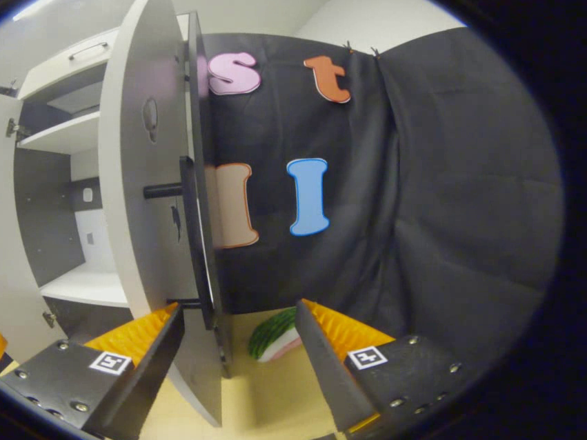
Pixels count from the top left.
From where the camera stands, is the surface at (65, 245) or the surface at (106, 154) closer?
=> The surface at (106, 154).
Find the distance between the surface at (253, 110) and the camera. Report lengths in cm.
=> Around 66.2 cm.
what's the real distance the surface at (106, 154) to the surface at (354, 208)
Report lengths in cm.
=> Around 84.2 cm.
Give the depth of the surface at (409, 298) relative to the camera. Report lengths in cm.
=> Around 90.2 cm.
